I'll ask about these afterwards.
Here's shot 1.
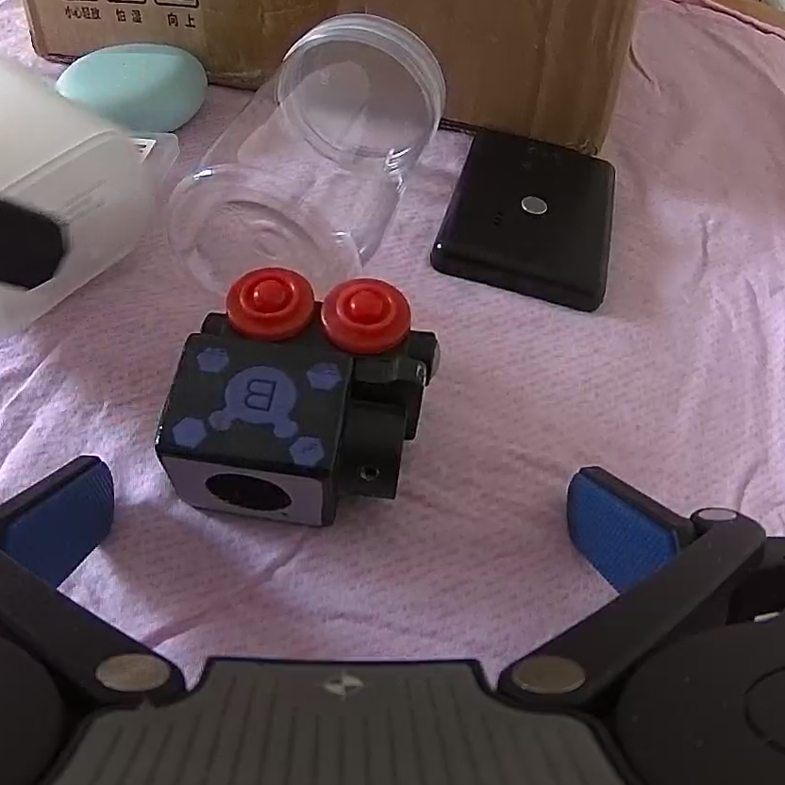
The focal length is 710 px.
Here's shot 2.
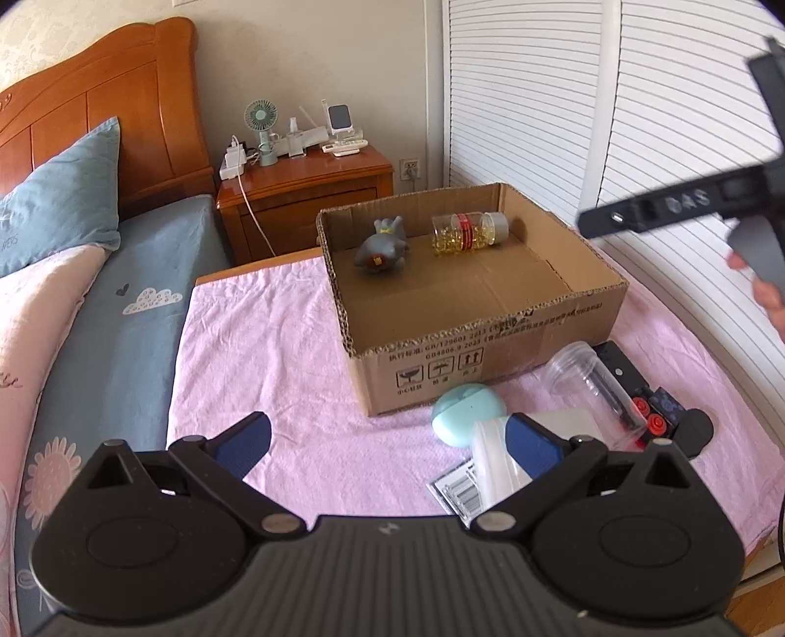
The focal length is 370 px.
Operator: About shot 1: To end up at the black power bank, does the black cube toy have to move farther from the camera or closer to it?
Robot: Farther
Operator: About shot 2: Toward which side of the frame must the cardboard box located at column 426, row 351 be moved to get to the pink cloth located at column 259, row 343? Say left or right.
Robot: Left
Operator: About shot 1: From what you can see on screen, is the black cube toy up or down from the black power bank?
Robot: Down
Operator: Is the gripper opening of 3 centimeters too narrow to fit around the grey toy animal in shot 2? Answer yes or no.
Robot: Yes
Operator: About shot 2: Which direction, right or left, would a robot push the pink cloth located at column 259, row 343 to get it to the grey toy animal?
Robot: Right
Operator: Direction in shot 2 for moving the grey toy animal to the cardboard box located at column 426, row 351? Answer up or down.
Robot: Down
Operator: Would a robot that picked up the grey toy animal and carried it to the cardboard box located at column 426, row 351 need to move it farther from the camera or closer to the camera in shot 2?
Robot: Closer
